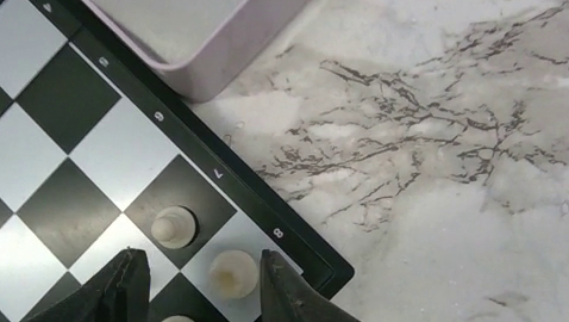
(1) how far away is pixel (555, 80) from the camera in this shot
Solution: 212 mm
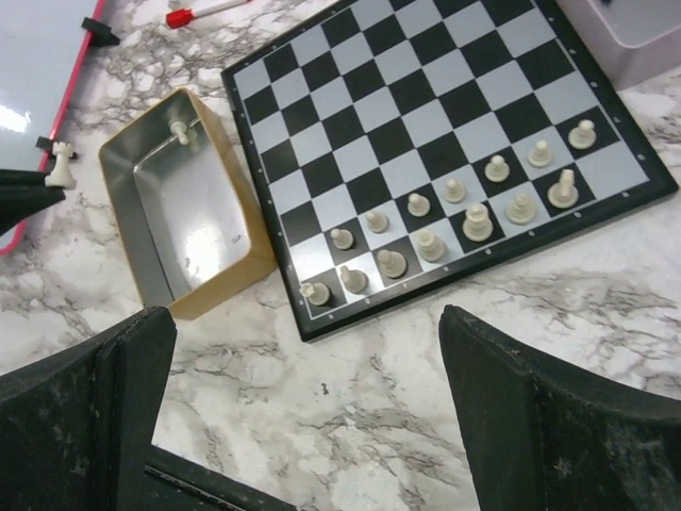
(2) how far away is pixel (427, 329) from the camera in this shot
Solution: 353 mm
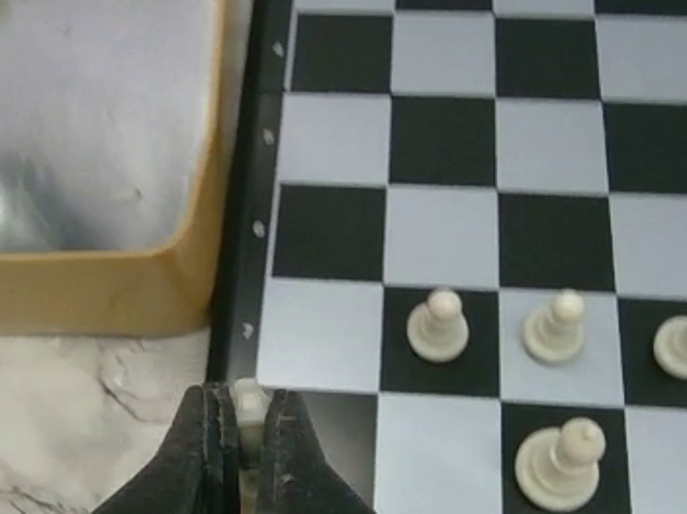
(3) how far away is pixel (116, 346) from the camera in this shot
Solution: 246 mm
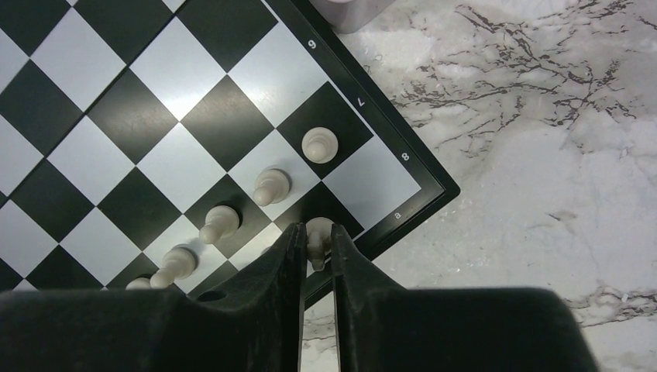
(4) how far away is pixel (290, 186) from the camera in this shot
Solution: 157 mm
